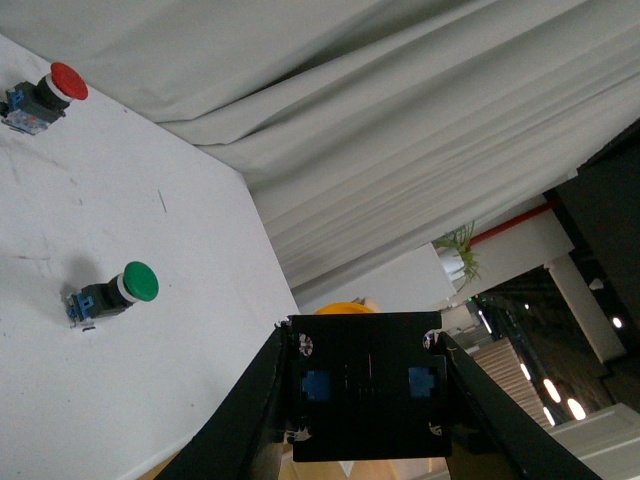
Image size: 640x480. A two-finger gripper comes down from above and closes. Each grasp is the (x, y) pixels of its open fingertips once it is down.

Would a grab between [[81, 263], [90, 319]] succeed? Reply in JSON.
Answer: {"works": false, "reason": "misses"}

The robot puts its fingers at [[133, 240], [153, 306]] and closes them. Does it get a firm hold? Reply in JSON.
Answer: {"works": false, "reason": "misses"}

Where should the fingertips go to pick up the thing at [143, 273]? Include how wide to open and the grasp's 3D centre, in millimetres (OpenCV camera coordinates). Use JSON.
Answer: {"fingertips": [[100, 264], [135, 322]], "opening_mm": 60, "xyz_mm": [-182, 43, 357]}

